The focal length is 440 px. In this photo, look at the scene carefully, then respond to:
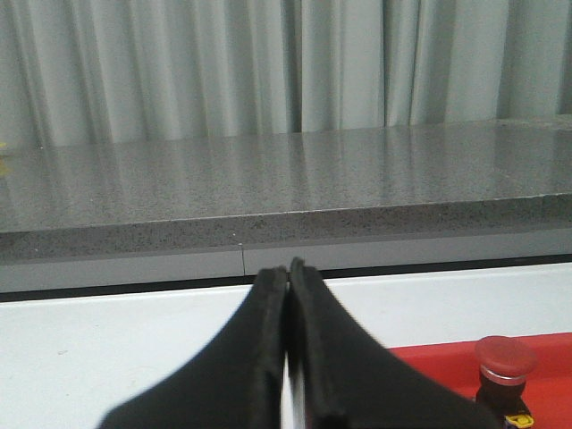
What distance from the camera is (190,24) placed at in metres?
1.00

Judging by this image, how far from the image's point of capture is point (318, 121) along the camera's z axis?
1020mm

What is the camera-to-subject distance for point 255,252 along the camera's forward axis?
1.865 feet

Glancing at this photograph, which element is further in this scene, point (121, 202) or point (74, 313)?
point (121, 202)

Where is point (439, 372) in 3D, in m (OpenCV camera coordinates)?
(0.129, 0.150, 0.372)

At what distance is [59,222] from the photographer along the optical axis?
56.4 centimetres

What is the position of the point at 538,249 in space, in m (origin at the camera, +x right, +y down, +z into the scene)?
(0.330, 0.072, 0.580)

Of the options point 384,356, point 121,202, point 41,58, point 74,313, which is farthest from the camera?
point 41,58

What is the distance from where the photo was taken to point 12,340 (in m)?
0.48

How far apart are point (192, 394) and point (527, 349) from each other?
30.8cm

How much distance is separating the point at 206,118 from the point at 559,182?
748 mm

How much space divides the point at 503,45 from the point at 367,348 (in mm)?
1064

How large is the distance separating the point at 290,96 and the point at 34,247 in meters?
0.63

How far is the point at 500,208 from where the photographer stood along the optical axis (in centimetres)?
54.6

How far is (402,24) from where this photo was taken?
0.97 meters

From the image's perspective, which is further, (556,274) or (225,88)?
(225,88)

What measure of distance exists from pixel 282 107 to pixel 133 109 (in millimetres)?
352

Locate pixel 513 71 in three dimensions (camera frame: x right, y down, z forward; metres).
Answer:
(0.513, -0.280, 1.001)

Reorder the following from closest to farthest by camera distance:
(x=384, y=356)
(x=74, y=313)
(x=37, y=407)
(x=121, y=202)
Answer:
(x=384, y=356), (x=37, y=407), (x=74, y=313), (x=121, y=202)

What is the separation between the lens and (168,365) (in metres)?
0.43

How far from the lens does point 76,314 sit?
0.53 m

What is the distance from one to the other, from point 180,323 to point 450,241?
13.82 inches

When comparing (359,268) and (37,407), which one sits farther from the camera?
(359,268)
